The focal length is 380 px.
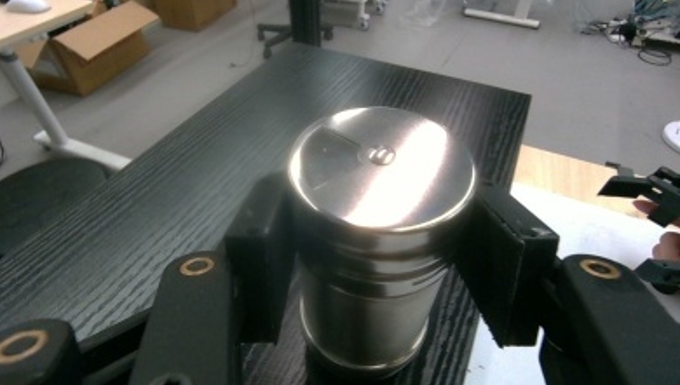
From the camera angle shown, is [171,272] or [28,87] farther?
[28,87]

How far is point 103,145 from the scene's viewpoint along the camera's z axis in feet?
5.138

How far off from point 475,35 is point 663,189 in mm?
2288

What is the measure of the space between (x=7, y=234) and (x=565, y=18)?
3145mm

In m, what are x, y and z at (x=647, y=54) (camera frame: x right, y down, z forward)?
(1.811, -0.811, 2.227)

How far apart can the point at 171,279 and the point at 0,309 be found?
0.454 feet

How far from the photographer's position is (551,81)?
78.25 inches

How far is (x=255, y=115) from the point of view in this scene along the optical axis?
24.3 centimetres

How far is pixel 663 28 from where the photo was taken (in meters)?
2.318

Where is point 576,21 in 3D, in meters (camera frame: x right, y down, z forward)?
(1.554, -1.125, 2.479)

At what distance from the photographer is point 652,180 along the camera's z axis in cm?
36.9

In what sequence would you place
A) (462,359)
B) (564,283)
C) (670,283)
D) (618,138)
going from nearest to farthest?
(564,283) < (462,359) < (670,283) < (618,138)

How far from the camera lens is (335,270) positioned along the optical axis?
70 millimetres

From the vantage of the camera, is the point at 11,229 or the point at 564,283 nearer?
the point at 564,283

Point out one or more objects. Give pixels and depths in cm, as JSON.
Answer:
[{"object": "dark wood grain", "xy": [182, 180], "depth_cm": 20.1}, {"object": "canister", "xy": [380, 166], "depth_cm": 7.0}]

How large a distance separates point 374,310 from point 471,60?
2.312 meters

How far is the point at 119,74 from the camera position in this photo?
196.9cm

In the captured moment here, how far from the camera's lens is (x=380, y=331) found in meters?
0.084
